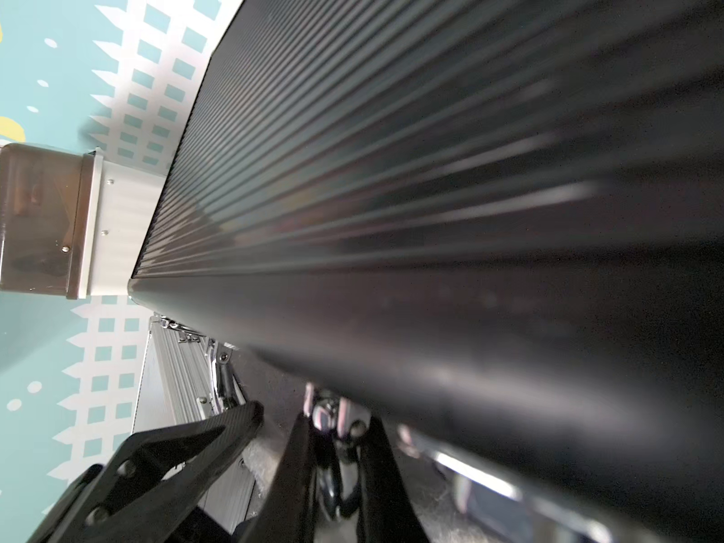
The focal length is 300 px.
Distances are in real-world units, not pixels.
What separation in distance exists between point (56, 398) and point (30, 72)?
1.861 ft

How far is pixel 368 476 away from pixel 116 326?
835mm

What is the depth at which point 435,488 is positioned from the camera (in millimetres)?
136

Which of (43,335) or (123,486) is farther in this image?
(43,335)

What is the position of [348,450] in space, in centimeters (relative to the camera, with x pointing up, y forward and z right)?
(-4.3, 7.9, -0.4)

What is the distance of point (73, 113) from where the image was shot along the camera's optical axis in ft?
1.690

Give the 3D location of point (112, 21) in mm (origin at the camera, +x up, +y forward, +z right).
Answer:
(331, 387, -355)

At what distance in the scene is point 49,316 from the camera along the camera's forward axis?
582 millimetres

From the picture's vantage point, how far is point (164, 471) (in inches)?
5.23

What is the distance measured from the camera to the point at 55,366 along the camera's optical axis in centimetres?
57.1

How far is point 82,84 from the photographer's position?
1.531 ft

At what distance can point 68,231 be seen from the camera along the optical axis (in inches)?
13.79

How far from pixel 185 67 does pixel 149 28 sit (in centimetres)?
6.7

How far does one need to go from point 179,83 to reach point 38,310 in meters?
0.535

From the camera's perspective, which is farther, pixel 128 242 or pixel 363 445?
pixel 128 242

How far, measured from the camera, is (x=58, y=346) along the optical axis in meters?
0.581

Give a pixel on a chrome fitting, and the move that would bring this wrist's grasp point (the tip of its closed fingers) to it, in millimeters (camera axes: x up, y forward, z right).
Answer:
(327, 412), offset (14, -17, 0)

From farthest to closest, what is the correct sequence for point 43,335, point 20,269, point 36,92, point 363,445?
point 43,335 > point 36,92 > point 20,269 > point 363,445
